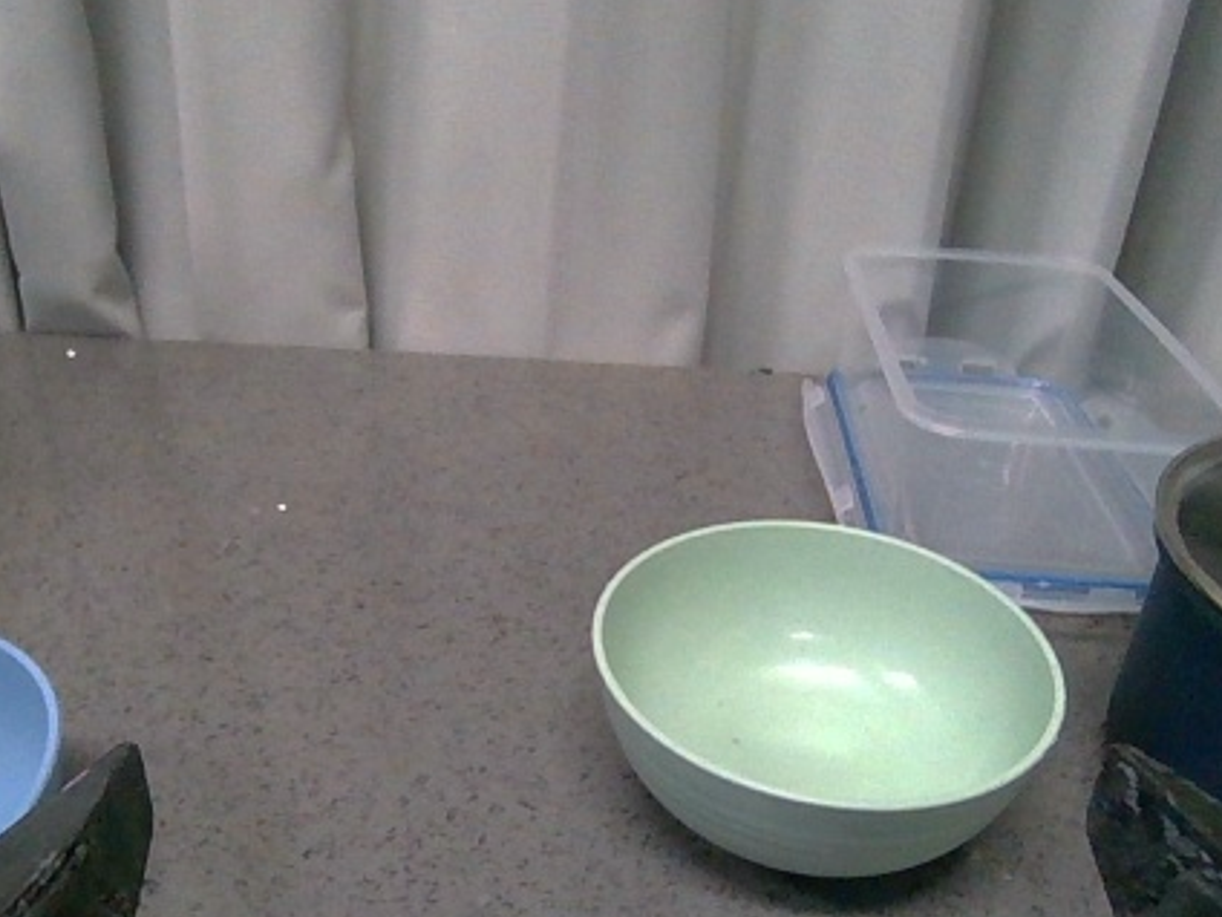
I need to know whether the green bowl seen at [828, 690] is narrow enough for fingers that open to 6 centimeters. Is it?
no

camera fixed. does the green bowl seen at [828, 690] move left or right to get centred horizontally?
left

